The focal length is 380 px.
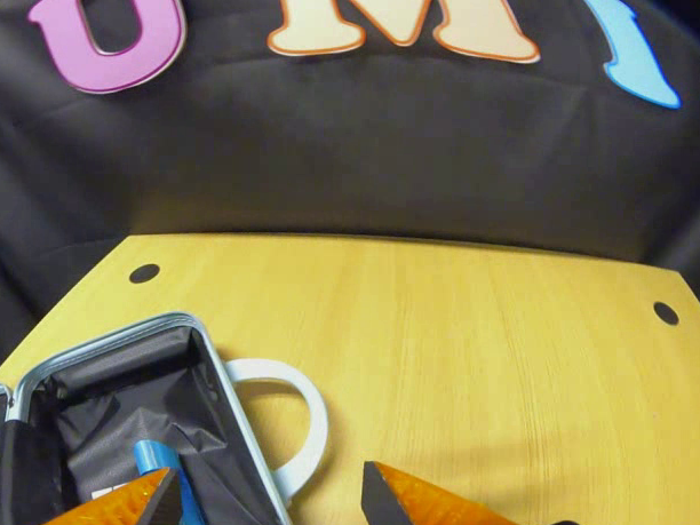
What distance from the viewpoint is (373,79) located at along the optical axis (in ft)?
1.472

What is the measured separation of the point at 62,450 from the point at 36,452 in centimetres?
4.5

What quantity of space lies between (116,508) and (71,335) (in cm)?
50.1

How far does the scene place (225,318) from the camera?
46.5 cm

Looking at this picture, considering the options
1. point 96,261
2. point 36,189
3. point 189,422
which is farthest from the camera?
point 96,261

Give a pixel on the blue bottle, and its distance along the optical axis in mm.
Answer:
[192,522], 197 mm

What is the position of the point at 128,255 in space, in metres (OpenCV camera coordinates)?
(-0.434, -0.031, 0.638)

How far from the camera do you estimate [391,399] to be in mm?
348

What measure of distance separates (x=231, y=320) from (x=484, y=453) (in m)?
0.356

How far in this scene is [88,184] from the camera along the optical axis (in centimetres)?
56.9

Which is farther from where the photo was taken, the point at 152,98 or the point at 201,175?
the point at 201,175

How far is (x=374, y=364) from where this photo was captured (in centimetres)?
39.1

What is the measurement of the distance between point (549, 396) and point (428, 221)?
350 mm

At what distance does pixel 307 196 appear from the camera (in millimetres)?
579

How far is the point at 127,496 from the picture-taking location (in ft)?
0.285

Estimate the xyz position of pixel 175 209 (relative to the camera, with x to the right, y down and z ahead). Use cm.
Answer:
(-30.8, -11.9, 61.0)

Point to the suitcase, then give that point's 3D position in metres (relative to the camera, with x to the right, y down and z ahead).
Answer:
(177, 357), at (-0.183, 0.113, 0.349)

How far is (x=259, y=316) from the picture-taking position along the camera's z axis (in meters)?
0.467

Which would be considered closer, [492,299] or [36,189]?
[492,299]
